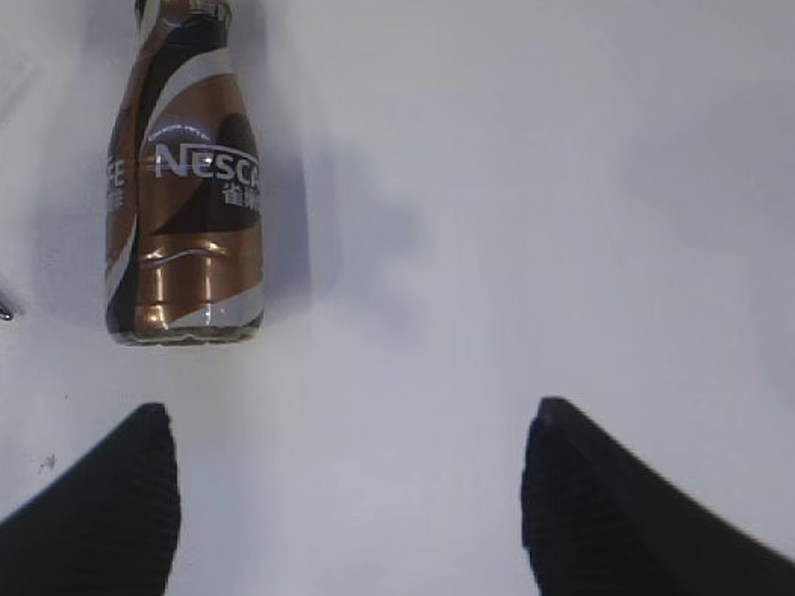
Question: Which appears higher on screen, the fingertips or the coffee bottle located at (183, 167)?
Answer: The coffee bottle located at (183, 167) is higher in the picture.

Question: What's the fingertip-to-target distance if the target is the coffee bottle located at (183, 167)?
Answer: It's 16.4cm.

